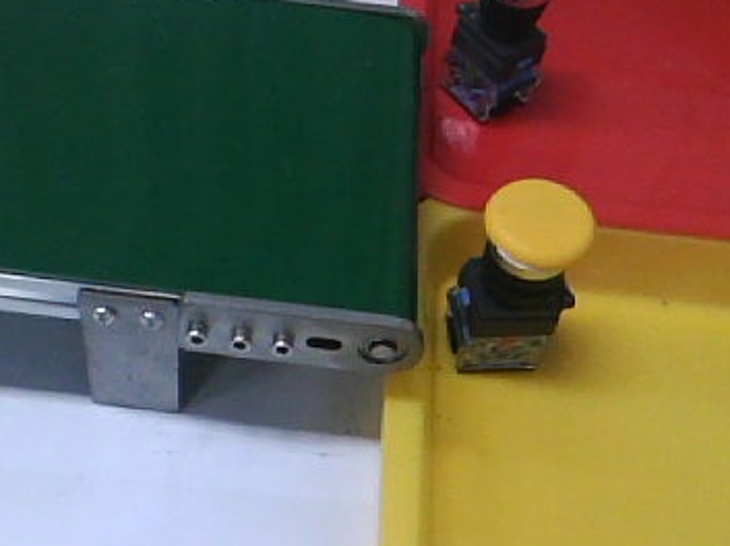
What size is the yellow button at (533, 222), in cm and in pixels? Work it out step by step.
Actual span ≈ 3.6 cm
Opposite edges: (487, 207), (589, 241)
Span in the image = √((589 - 487)² + (241 - 207)²) = 108 px
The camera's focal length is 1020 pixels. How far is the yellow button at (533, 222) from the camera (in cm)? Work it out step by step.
Depth = focal length · actual span / span in the image = 1020 · 3.6 / 108 = 34.0 cm
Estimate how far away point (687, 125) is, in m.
0.484
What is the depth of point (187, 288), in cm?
32.9
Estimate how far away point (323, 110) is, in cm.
37.7
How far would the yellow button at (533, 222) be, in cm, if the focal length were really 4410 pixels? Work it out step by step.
Depth = focal length · actual span / span in the image = 4410 · 3.6 / 108 = 147.0 cm
